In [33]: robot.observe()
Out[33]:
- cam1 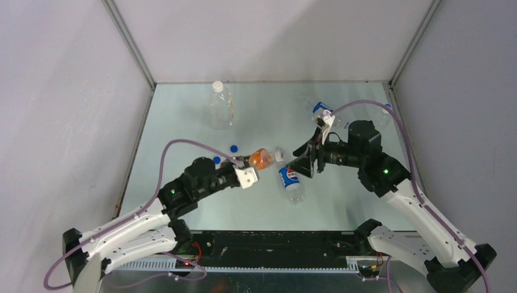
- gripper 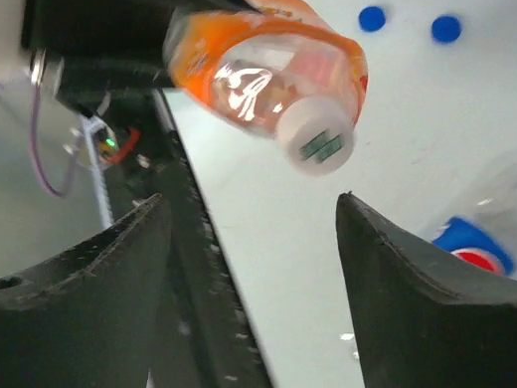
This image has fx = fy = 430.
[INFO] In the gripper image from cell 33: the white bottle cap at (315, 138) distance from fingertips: 4.0 centimeters
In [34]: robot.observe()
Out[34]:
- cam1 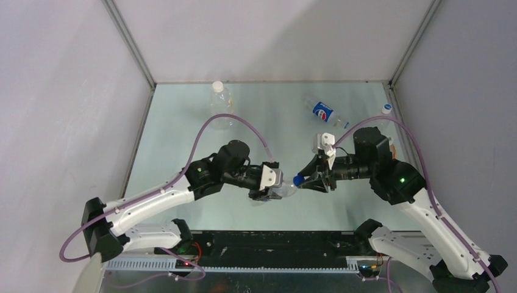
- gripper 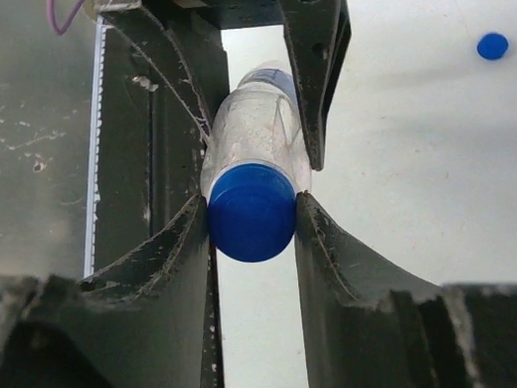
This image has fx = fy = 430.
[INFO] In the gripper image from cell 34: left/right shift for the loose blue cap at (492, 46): 26.8 centimeters right
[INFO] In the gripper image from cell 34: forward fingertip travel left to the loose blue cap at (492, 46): 31.1 centimeters
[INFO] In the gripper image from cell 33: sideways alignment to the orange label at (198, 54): 2.6 centimeters left
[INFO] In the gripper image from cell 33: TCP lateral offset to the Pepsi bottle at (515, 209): 23.0 centimeters right
